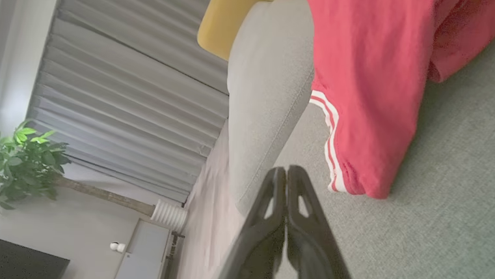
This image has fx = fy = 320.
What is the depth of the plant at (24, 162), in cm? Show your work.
Physical size ~ 72.0 cm
Opposite edges: (16, 128), (32, 195)
Size in the image = sqrt((32 - 16)**2 + (195 - 128)**2) = 69 px
Depth = focal length * physical size / size in the image = 320 * 72.0 / 69 = 333.9 cm
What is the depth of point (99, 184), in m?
3.828
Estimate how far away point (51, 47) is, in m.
3.473
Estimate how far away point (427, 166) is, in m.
0.195
